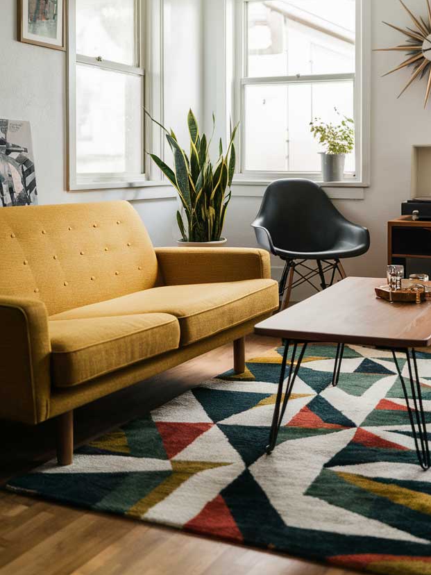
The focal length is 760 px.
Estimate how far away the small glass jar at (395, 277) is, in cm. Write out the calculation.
Edge pixels: (395, 264), (395, 290)
Physical size ≈ 9.7 cm
Size in pixels = 290 - 264 = 26 px
Depth = focal length * physical size / size in pixels = 760 * 9.7 / 26 = 283.5 cm
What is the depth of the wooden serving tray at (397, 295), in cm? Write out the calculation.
Edge pixels: (375, 294), (426, 294)
Physical size ≈ 19.0 cm
Size in pixels = 426 - 375 = 51 px
Depth = focal length * physical size / size in pixels = 760 * 19.0 / 51 = 283.1 cm
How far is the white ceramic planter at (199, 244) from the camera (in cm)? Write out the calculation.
Edge pixels: (177, 243), (226, 242)
Physical size ≈ 29.9 cm
Size in pixels = sqrt((226 - 177)^2 + (243 - 242)^2) = 49 px
Depth = focal length * physical size / size in pixels = 760 * 29.9 / 49 = 463.8 cm
